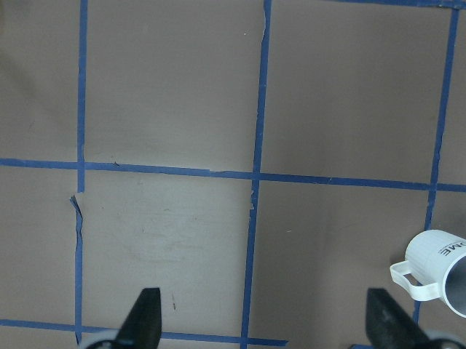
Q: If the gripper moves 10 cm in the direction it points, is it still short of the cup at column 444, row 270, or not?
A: yep
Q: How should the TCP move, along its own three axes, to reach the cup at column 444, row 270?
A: 8.6 in right, 2.8 in down, 8.2 in forward
